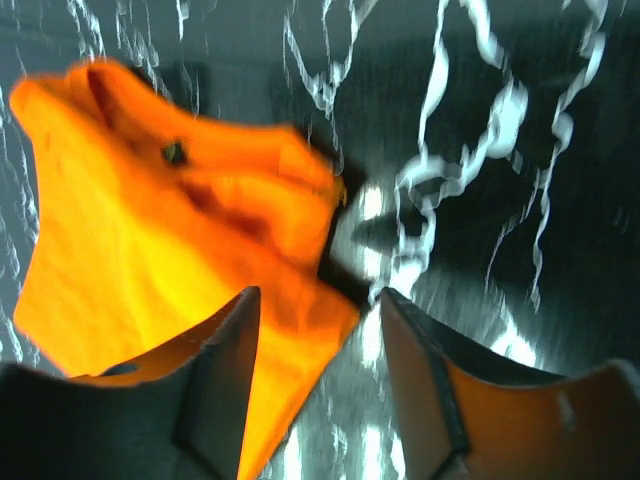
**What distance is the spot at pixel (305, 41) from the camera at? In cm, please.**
16.3

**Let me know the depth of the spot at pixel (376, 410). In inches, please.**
7.8

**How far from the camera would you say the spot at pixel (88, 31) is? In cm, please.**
22.5

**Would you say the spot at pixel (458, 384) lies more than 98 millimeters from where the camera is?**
No

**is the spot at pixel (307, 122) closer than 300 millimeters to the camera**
Yes

